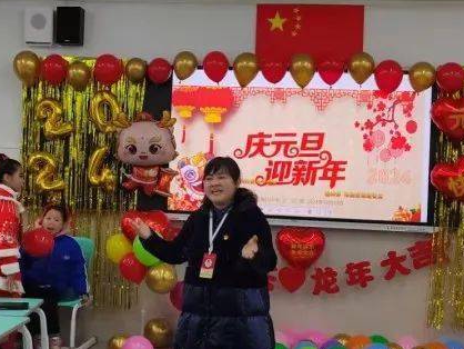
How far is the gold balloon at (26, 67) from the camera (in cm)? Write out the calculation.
Endpoints: (26, 50), (26, 85)
Physical size: about 26.9 cm
Size in pixels = 85 - 50 = 35 px
Focal length: about 800 px
Distance = focal length * physical size / size in pixels = 800 * 26.9 / 35 = 614.9 cm
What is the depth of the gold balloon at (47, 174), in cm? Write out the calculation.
Endpoints: (44, 152), (44, 191)
Physical size: about 29.5 cm
Size in pixels = 191 - 152 = 39 px
Distance = focal length * physical size / size in pixels = 800 * 29.5 / 39 = 605.1 cm
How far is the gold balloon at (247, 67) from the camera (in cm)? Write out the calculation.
Endpoints: (245, 52), (245, 86)
Physical size: about 24.3 cm
Size in pixels = 86 - 52 = 34 px
Distance = focal length * physical size / size in pixels = 800 * 24.3 / 34 = 571.8 cm
